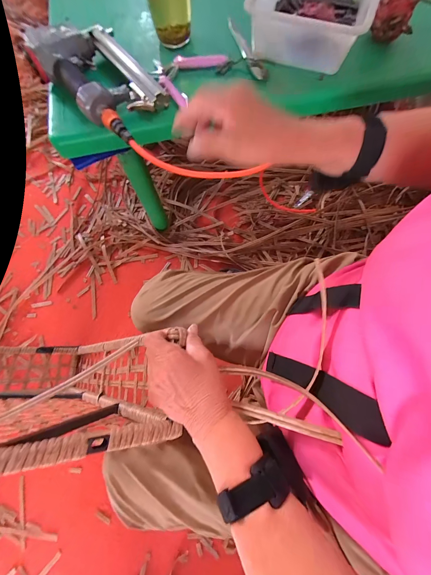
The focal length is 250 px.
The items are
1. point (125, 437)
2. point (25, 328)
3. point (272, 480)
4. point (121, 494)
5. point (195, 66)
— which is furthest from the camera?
point (25, 328)

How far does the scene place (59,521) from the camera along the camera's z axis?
676 mm

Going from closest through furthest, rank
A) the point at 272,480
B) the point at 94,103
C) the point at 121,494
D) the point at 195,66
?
the point at 272,480 < the point at 121,494 < the point at 94,103 < the point at 195,66

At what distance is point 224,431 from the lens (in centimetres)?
25.6

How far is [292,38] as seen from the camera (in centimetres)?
41.4

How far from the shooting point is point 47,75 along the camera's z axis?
1.439 feet

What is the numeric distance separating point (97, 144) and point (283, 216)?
2.199 feet

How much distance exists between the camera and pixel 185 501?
1.025 feet

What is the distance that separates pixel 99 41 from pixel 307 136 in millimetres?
461

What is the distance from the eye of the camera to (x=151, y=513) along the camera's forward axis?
32.5cm

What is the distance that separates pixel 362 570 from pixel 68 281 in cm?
97.1

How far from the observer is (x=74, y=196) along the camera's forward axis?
0.979 meters

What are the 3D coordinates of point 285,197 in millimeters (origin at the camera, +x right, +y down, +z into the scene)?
(274, -354, 973)

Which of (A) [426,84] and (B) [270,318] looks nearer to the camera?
(B) [270,318]

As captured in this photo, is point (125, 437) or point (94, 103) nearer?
point (125, 437)

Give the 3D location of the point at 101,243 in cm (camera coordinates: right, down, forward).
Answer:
(-42.0, -16.1, 91.2)

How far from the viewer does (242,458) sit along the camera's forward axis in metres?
0.240

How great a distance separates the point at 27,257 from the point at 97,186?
1.229ft

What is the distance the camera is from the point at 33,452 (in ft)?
0.722

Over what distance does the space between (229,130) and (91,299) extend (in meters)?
0.771

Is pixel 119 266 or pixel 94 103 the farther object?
pixel 119 266

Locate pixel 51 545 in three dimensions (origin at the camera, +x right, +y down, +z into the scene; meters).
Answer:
(-0.437, 0.688, 0.661)

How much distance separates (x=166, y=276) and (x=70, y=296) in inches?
23.21
